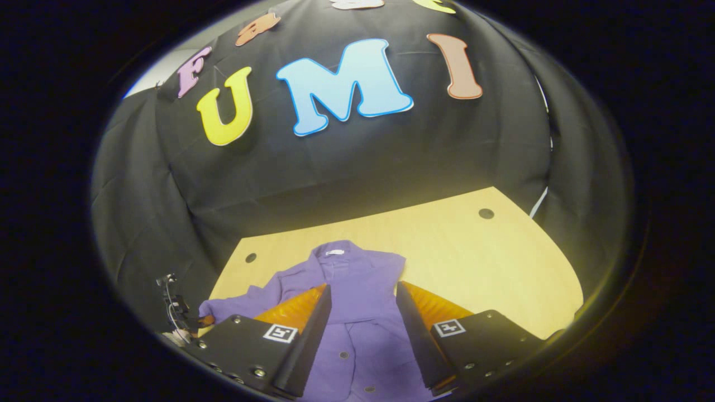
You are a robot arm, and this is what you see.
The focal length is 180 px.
**Question:** Of the two, the purple garment at (357, 279) and point (375, 134), which one is farther back?
**Answer:** point (375, 134)

**Question:** What's the camera's distance to the pale wooden worktop at (480, 262)?
**Answer:** 14.3 in

**Question:** Distance from camera: which is greater, point (407, 276) or point (303, 196)?
**Answer:** point (303, 196)

**Question:** In this image, is point (441, 272) over 27 in away from the camera? Reply YES or NO.
**Answer:** NO

